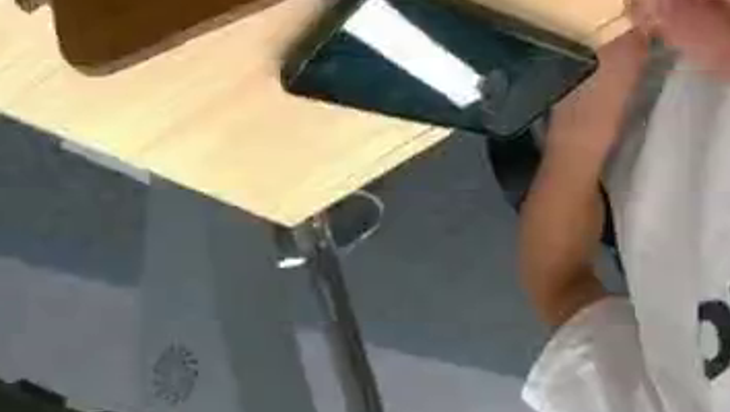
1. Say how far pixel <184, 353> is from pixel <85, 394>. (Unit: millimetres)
1471 mm.
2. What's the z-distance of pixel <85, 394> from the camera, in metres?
2.698 m.
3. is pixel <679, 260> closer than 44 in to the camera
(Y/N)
Y.
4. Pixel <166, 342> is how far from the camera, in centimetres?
140.0 cm.
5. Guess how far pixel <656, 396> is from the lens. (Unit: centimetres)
78.2 cm.
